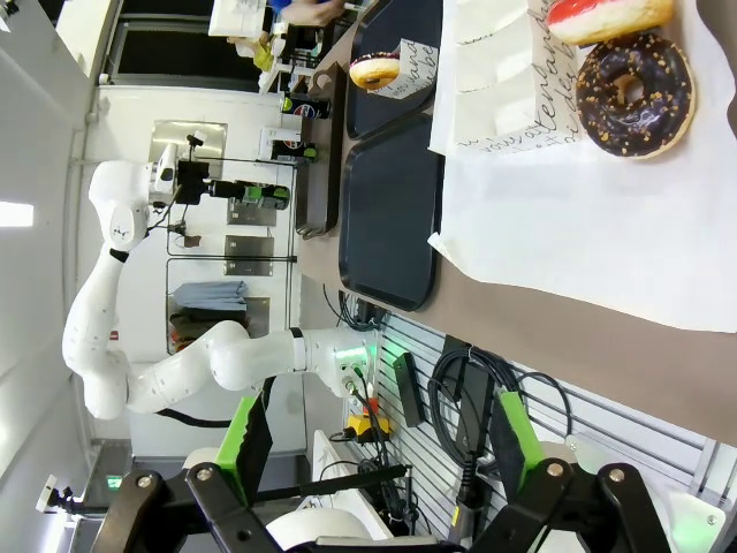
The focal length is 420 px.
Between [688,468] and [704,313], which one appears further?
[688,468]

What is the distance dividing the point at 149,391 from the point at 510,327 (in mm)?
840

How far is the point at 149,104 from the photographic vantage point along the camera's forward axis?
3.276 metres

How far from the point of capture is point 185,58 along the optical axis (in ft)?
11.272

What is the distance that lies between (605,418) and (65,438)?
393.4 cm

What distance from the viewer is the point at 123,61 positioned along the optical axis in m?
3.180

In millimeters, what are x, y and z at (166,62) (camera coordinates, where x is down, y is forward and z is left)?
(-2189, 3369, 2002)

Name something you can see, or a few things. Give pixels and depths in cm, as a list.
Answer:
- chocolate donut (635, 95): 22.1 cm

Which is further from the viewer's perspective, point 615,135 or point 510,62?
point 510,62

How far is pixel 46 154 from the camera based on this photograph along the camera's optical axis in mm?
2305

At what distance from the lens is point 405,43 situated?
0.470 metres

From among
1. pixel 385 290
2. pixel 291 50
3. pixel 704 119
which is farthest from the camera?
pixel 291 50

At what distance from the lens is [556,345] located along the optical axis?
0.333 m

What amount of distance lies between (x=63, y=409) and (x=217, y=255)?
2.095 metres

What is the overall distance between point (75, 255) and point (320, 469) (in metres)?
3.236

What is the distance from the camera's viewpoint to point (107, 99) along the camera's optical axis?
3085mm

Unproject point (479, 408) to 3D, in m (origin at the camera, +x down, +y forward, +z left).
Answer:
(0.199, 0.636, -0.177)

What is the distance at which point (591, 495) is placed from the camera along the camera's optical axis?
0.083m
